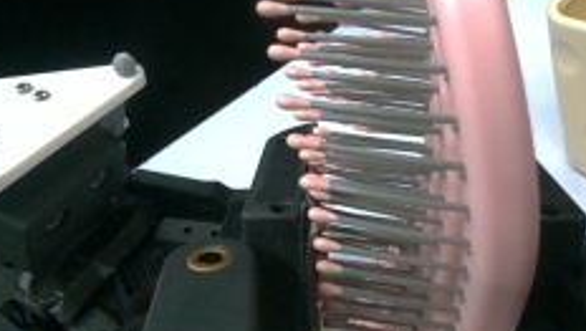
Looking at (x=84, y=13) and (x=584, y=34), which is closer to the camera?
(x=584, y=34)

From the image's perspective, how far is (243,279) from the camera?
71 mm

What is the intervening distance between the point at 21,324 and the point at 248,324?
5.47 inches

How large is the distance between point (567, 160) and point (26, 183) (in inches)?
11.27

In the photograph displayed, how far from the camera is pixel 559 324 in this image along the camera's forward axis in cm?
7.7

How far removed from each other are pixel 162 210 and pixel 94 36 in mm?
920

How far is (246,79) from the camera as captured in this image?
123.5 cm

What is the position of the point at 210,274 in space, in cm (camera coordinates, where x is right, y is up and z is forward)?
(-1.0, -1.4, 7.2)

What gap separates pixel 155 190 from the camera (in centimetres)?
20.5

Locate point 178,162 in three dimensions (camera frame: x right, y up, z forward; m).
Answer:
(-0.098, 0.003, 0.486)

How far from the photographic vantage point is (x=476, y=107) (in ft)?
0.19

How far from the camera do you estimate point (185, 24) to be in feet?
3.64

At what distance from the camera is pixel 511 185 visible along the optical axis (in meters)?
0.06

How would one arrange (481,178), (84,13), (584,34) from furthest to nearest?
(84,13)
(584,34)
(481,178)

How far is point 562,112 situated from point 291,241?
0.809 ft

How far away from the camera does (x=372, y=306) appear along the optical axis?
3.24 inches

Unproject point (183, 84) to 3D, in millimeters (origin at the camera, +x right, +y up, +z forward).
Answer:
(-227, 170, 1164)

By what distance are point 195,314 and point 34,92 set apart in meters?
0.12

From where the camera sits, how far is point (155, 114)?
116.1 centimetres

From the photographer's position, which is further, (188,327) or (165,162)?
(165,162)

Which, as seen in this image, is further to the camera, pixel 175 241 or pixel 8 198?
pixel 175 241

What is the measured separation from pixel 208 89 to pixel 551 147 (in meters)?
0.95

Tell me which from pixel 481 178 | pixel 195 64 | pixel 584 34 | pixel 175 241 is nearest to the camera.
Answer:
pixel 481 178
